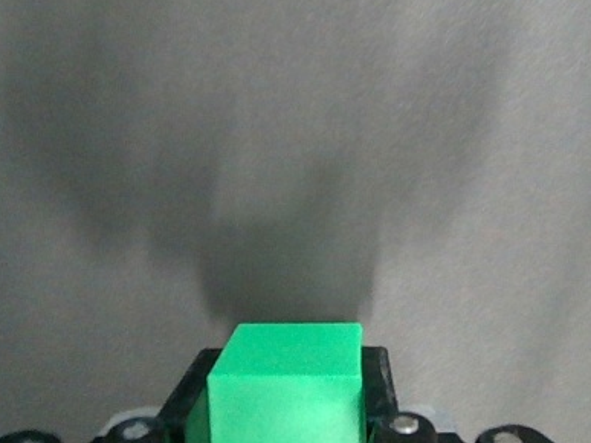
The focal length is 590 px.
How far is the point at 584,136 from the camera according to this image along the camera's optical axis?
0.539 feet

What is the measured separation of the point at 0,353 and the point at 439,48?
163 mm

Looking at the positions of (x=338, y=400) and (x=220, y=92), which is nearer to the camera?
(x=338, y=400)

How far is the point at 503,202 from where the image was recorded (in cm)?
17.1

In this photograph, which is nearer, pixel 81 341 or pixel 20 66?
pixel 20 66

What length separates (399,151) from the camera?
0.169 meters

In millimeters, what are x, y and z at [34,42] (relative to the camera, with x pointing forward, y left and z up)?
(167, 73, 51)

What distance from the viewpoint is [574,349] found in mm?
181

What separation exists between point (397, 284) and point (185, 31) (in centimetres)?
9.6

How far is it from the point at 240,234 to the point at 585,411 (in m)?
0.123

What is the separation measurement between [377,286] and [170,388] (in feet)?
0.241

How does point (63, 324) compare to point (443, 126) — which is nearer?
point (443, 126)

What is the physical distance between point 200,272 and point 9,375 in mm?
71

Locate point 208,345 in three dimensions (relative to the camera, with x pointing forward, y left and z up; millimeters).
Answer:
(188, 27, -38)

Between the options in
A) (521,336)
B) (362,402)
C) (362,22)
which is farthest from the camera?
(521,336)

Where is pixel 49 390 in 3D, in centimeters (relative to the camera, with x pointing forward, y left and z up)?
(19.5, 7.8, -5.3)

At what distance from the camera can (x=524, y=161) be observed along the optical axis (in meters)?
0.167

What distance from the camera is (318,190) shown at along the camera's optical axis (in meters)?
0.173

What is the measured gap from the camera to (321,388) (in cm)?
14.2

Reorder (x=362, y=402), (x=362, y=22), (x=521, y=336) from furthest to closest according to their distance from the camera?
1. (x=521, y=336)
2. (x=362, y=22)
3. (x=362, y=402)

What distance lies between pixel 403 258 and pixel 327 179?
3.3cm

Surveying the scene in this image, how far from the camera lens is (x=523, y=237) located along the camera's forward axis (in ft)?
0.567

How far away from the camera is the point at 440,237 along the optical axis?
17.5cm
